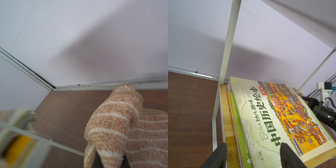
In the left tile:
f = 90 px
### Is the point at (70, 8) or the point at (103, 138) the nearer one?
The point at (103, 138) is closest.

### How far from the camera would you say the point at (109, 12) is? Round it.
19 centimeters, roughly.

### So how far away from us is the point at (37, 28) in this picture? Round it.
About 34 centimeters.

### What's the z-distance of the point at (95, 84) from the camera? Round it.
Close to 41 centimeters.

